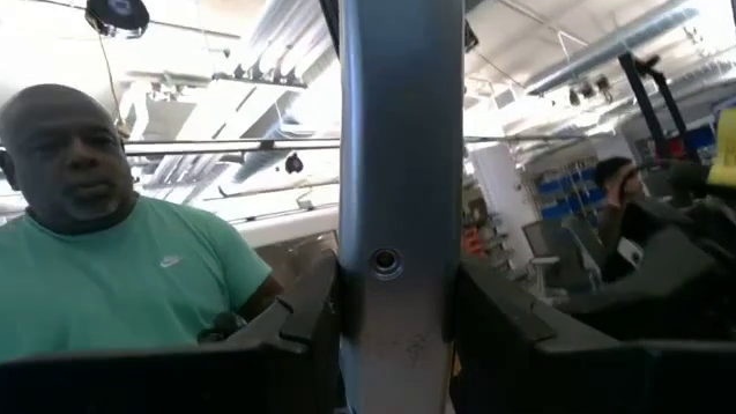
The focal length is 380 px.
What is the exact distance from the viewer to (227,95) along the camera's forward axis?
2926 millimetres

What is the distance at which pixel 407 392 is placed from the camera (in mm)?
103

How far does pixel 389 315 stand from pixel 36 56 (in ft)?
11.125

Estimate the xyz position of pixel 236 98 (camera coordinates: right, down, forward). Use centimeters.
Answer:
(-107.1, -87.8, 301.6)

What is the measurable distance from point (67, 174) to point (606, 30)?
5.719 metres

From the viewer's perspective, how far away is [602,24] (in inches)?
174.99

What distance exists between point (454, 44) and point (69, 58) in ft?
11.064

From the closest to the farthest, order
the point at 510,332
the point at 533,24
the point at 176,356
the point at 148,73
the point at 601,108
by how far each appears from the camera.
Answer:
the point at 176,356, the point at 510,332, the point at 148,73, the point at 533,24, the point at 601,108

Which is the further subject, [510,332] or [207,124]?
[207,124]

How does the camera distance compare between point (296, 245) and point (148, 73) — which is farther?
point (296, 245)

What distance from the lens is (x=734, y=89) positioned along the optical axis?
4.632 m

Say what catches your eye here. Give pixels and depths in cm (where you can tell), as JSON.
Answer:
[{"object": "person", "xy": [114, 289]}, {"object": "slab", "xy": [396, 172], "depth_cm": 9.0}]

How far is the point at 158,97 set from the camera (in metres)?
2.980

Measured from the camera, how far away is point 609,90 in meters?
5.203

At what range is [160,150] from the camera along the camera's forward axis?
9.176 ft

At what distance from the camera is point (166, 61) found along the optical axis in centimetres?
291.6

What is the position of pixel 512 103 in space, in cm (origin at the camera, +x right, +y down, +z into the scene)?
(212.0, -151.8, 546.0)

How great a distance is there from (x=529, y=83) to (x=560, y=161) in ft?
4.091
